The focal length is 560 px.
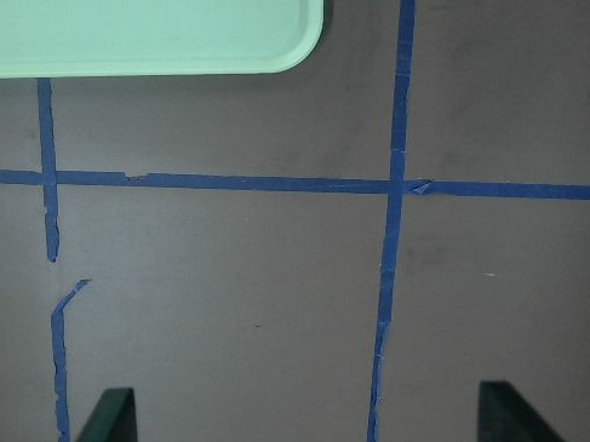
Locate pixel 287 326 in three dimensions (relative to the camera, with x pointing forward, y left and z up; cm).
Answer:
(41.8, 0.6, -7.7)

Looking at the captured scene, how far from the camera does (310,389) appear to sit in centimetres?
43.3

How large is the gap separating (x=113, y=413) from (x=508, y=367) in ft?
1.20

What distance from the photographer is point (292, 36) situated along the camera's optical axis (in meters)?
0.36

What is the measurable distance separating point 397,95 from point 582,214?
6.03 inches

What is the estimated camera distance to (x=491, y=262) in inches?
16.03

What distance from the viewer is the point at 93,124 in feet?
1.23

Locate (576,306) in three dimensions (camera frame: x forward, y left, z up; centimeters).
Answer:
(41.7, -20.1, -6.1)

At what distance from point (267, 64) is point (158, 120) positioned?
84 millimetres

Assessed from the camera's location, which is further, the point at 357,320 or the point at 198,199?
the point at 357,320

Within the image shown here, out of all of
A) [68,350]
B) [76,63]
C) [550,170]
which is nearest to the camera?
[76,63]

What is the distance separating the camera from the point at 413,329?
0.42 metres

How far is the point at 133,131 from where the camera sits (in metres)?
0.38

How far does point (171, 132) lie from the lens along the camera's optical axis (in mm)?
378

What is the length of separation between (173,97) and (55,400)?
0.25 m

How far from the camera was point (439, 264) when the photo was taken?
16.03 inches

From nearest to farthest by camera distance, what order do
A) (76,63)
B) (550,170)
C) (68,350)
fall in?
(76,63) → (550,170) → (68,350)

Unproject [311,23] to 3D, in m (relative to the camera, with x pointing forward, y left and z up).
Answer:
(0.351, -0.011, 0.125)

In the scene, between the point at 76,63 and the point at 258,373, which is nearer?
the point at 76,63

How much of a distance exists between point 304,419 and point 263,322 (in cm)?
8.6

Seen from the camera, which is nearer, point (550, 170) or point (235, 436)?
point (550, 170)

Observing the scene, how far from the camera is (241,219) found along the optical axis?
0.40 m

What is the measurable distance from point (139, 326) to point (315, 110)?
0.670 feet
